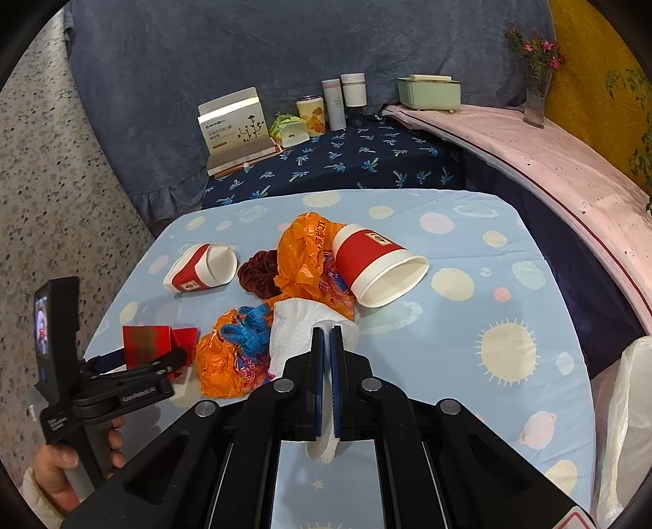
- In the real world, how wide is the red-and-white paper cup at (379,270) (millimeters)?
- 89 mm
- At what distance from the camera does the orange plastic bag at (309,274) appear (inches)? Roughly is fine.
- 8 in
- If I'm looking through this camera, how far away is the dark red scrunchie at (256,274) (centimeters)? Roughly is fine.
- 26 cm
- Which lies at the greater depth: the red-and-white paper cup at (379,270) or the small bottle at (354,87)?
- the small bottle
